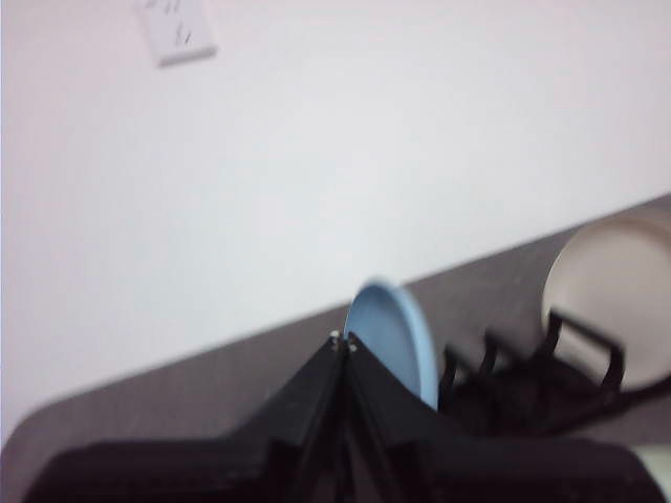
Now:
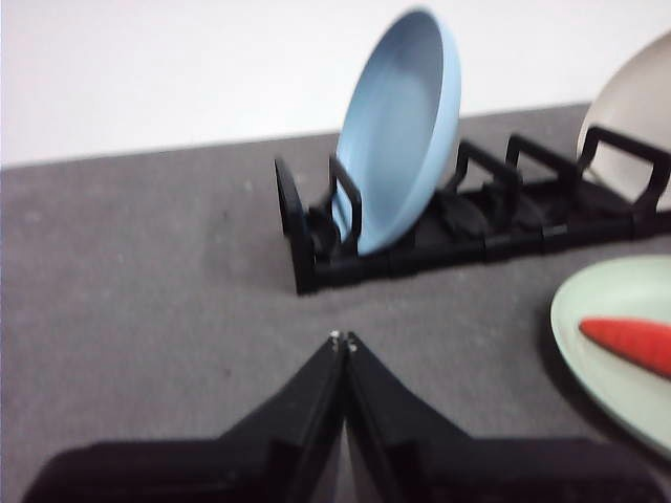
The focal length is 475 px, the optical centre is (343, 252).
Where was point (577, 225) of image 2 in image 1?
[556, 420]
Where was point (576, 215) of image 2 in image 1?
[555, 397]
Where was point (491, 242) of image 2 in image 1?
hidden
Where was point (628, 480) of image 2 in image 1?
on the gripper
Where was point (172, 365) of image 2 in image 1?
out of view
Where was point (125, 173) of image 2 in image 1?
[154, 398]
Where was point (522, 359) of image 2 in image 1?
out of view
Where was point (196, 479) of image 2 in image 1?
on the gripper
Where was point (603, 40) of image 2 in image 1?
[546, 183]
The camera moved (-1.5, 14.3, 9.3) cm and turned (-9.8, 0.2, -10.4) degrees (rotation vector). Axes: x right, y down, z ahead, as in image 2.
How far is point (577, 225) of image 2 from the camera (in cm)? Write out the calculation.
Same point in image 1: (556, 420)
Lens distortion: small
With the camera's turn undone = (556, 420) rotated by (9.8, -0.2, 10.4) degrees = (519, 366)
Disparity in y = 366 - 225 = 141 px
Pixels from centre = 366 - 252 = 114 px
Depth = (focal length * move down - pixels from centre * move ahead) / disparity = (475 * 14.3 - 114 * 9.3) / 141 = (6792.5 - 1060.2) / 141 = 5732.3 / 141 = 40.7 cm
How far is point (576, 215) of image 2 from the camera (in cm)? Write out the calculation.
Same point in image 1: (555, 397)
Lens distortion: small
With the camera's turn undone = (555, 397) rotated by (9.8, -0.2, 10.4) degrees = (523, 346)
Disparity in y = 346 - 215 = 131 px
Pixels from centre = 346 - 252 = 94 px
Depth = (focal length * move down - pixels from centre * move ahead) / disparity = (475 * 14.3 - 94 * 9.3) / 131 = (6792.5 - 874.2) / 131 = 5918.3 / 131 = 45.2 cm
